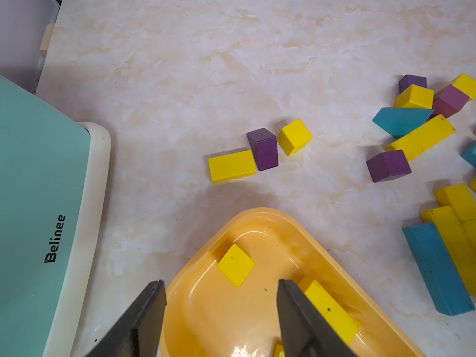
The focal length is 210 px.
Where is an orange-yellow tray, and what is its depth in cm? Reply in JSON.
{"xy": [221, 328], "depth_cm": 23.0}
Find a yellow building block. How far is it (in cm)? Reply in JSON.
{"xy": [295, 136], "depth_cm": 26.7}
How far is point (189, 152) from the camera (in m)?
0.29
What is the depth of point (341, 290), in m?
0.21
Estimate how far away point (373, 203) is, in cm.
27.0
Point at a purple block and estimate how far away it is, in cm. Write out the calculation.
Location: (262, 139)
Edges: (253, 152), (277, 144)
Size in pixels = √((277 − 253)² + (152 − 144)²) = 25 px
Physical size ≈ 3.3 cm
Distance = focal length × physical size / size in pixels = 210 × 3.3 / 25 = 27.7 cm
